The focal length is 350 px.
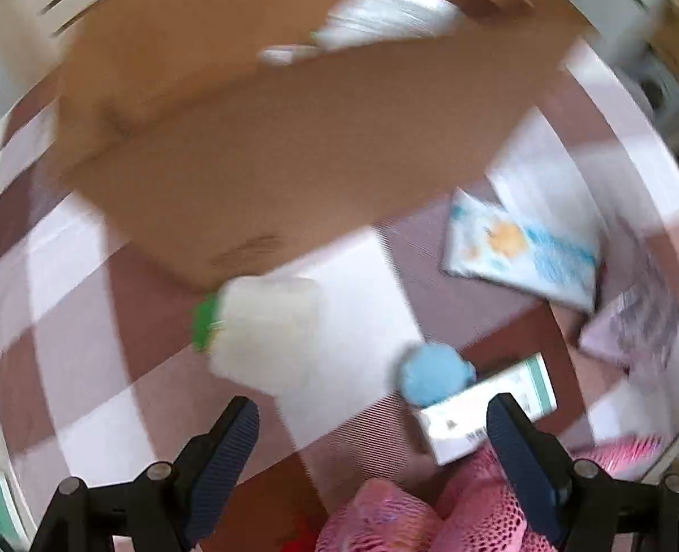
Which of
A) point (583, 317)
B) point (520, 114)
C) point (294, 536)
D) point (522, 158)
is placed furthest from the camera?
point (522, 158)

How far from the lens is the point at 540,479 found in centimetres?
6.3

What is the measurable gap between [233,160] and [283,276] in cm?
13.0

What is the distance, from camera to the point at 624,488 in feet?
0.167

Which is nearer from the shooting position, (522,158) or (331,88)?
(331,88)

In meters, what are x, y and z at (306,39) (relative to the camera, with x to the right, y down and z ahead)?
(-0.030, -0.180, 0.220)

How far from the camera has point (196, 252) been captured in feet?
0.535

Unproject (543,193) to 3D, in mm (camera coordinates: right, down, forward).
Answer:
(173, -75, 257)

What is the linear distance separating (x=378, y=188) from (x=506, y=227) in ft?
0.350

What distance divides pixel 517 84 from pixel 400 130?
66 mm

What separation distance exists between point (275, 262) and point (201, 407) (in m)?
0.112

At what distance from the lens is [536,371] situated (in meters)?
0.191

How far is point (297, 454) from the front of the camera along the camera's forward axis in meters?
0.207

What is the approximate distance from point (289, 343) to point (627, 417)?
0.949ft

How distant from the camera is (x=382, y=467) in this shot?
0.669 ft

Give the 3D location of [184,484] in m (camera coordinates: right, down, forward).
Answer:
(-0.039, 0.048, 0.066)

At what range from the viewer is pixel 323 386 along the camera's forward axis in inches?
8.62

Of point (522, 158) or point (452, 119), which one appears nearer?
point (452, 119)

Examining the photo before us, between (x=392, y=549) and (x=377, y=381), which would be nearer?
(x=392, y=549)

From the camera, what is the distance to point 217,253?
17.4cm

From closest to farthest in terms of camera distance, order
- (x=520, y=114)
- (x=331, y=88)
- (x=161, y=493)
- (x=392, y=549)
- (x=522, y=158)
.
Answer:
1. (x=161, y=493)
2. (x=331, y=88)
3. (x=392, y=549)
4. (x=520, y=114)
5. (x=522, y=158)

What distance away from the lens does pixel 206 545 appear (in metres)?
0.186

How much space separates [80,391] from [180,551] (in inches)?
9.86
